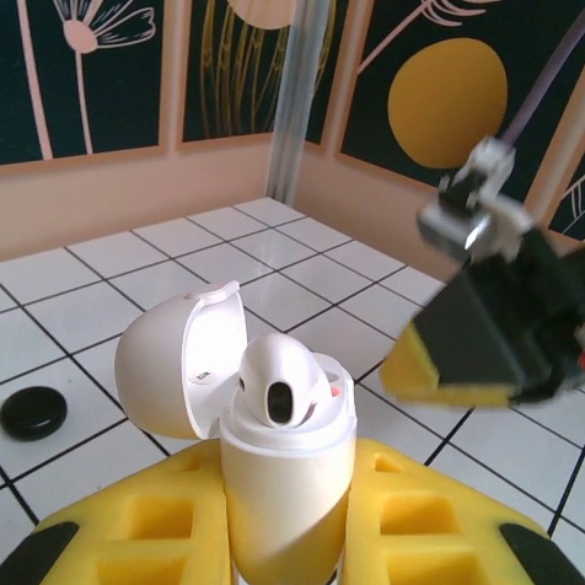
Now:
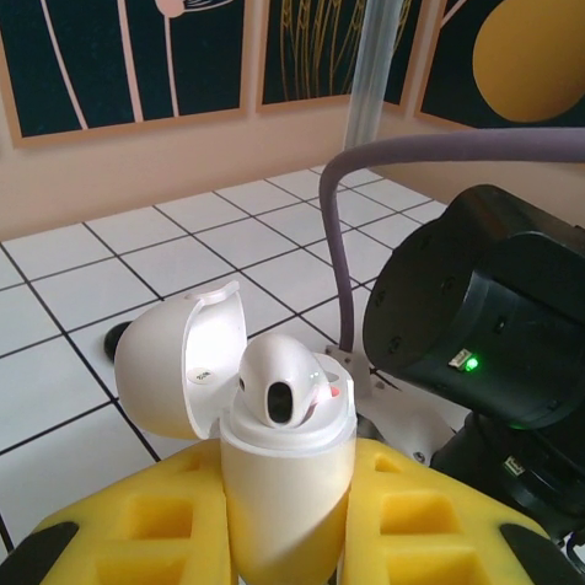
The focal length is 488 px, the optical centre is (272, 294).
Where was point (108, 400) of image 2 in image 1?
[3, 482]
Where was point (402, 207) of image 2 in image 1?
[324, 247]
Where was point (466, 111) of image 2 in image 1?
[383, 155]
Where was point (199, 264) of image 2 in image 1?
[114, 315]
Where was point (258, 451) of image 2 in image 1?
moved
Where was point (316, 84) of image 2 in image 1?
[238, 122]
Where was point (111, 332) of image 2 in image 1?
[9, 400]
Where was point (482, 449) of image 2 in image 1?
hidden
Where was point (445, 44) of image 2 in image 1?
[362, 90]
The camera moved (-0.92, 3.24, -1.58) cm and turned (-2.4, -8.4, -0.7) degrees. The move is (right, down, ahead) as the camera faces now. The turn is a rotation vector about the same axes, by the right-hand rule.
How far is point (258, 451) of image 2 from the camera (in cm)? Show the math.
Same point in image 1: it moved, so can't triangulate
Estimated depth ≈ 6.8 cm
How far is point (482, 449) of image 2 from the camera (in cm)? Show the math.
Same point in image 1: hidden, so can't triangulate
Estimated depth ≈ 20.0 cm
